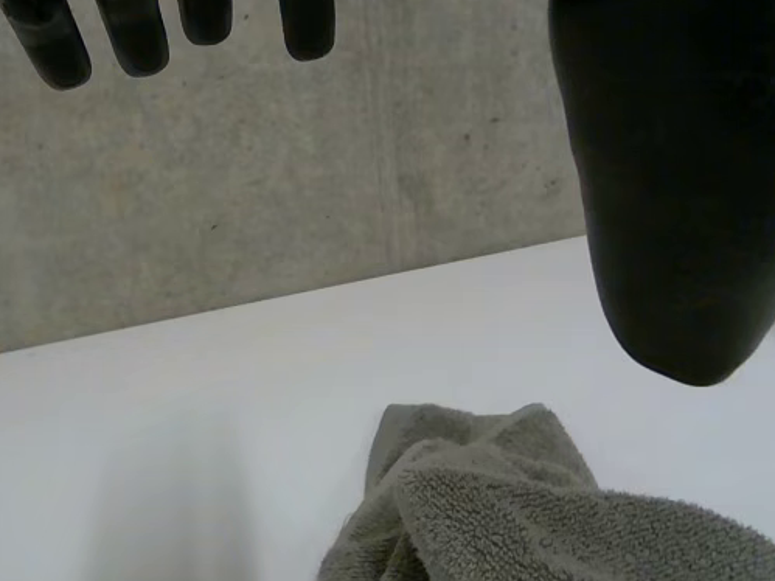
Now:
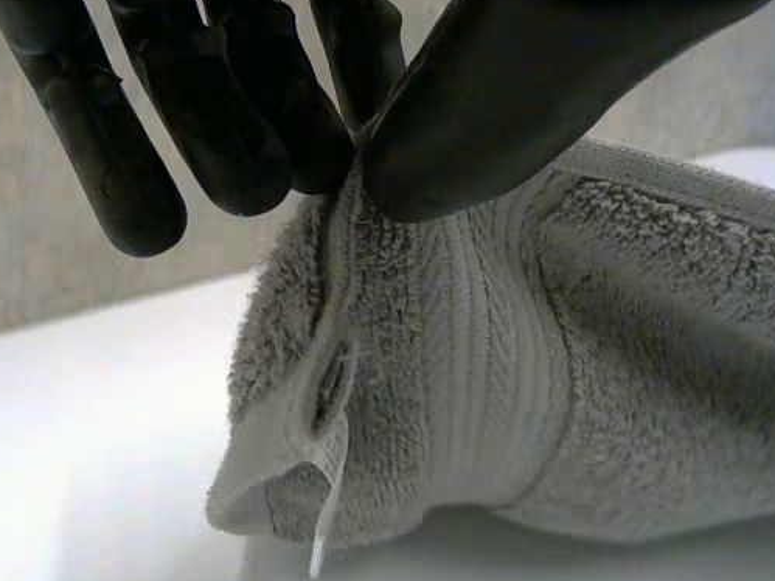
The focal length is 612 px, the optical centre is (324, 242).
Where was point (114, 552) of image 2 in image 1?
[226, 543]
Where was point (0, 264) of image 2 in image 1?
[115, 271]
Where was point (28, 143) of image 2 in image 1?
[144, 168]
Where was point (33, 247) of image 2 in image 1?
[143, 258]
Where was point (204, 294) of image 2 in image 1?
[288, 307]
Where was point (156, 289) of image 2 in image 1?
[245, 298]
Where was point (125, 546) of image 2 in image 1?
[234, 539]
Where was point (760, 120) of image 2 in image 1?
out of view
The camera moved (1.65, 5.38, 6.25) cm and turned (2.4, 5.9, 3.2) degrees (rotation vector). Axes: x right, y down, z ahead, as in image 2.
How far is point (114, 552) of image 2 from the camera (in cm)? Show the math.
Same point in image 1: (226, 543)
Lens distortion: small
With the camera's turn undone = (226, 543) rotated by (-2.4, -5.9, -3.2) degrees = (176, 589)
Shift in x = 176 - 114 = 62 px
Pixels from centre = 176 - 324 = -148 px
Depth = (focal length · move right - pixels from centre · move ahead) / shift = (612 · 1.65 - (-148) · 6.25) / 62 = (1009.8 - (-925)) / 62 = 1934.8 / 62 = 31.2 cm
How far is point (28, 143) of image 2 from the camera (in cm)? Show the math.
Same point in image 1: (144, 168)
Lens distortion: small
With the camera's turn undone = (144, 168) rotated by (-2.4, -5.9, -3.2) degrees = (71, 204)
Shift in y = 204 - 143 = 61 px
Pixels from centre = 204 - 242 = -38 px
Depth = (focal length · move down - pixels from centre · move ahead) / shift = (612 · 5.38 - (-38) · 6.25) / 61 = (3292.56 - (-237.5)) / 61 = 3530.06 / 61 = 57.9 cm
